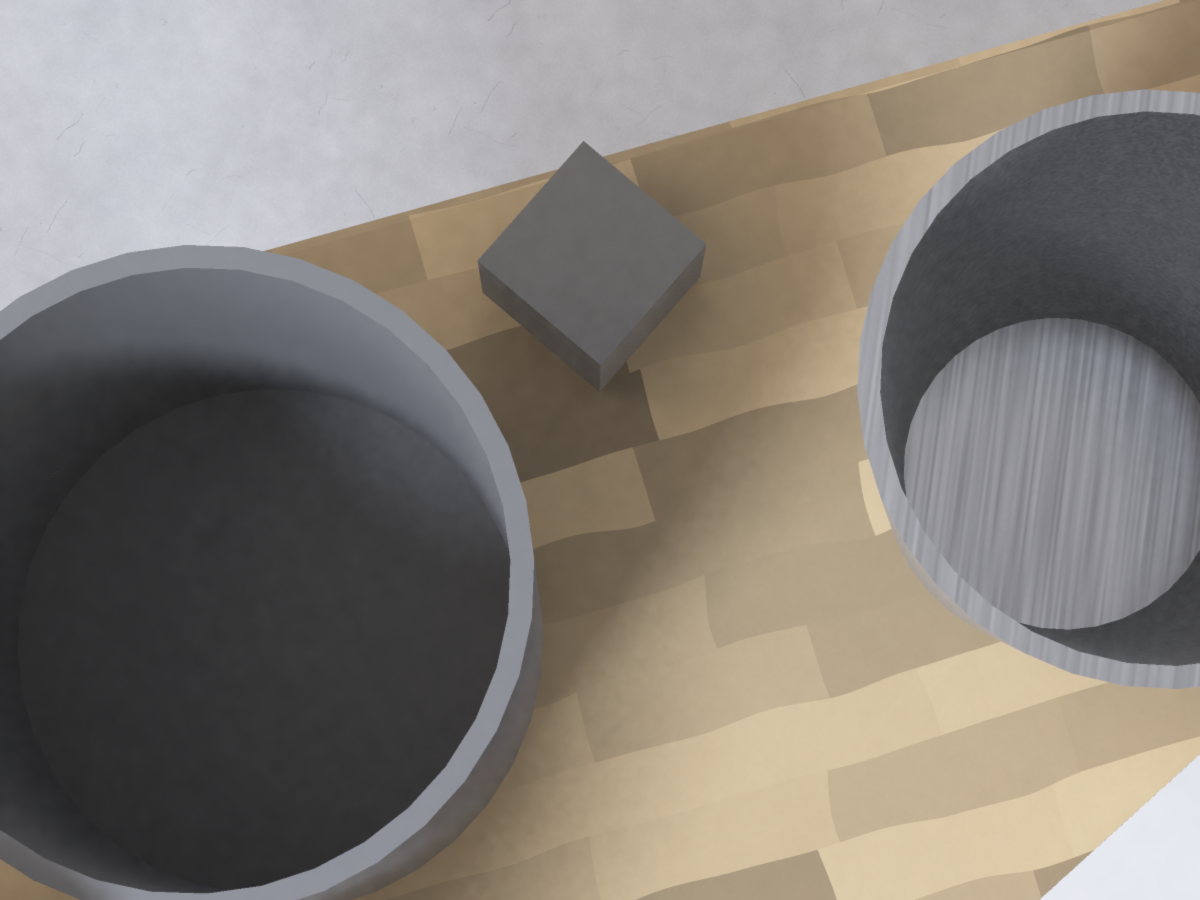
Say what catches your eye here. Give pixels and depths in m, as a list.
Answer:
- cube (591, 266): 0.464 m

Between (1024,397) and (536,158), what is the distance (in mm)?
734

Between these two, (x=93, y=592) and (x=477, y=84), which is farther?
(x=477, y=84)

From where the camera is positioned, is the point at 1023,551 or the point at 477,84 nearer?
the point at 1023,551

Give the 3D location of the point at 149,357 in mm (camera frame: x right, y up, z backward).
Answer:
(-65, 13, -439)

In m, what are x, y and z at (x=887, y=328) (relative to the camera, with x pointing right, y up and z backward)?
(0.038, 0.016, -0.401)

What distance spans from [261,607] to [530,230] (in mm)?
73

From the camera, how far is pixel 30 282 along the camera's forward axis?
3.918 feet

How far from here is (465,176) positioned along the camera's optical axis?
1202 millimetres

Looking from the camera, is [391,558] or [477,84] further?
[477,84]

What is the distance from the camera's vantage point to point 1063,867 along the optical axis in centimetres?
47.6

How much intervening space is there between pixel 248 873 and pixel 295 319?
0.10 m

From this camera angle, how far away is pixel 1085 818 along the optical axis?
0.48 m

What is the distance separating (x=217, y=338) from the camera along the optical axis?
17.19 inches

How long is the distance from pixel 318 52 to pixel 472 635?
762 mm

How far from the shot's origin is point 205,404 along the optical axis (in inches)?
18.95

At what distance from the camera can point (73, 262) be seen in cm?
119.5

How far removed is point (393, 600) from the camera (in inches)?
18.78
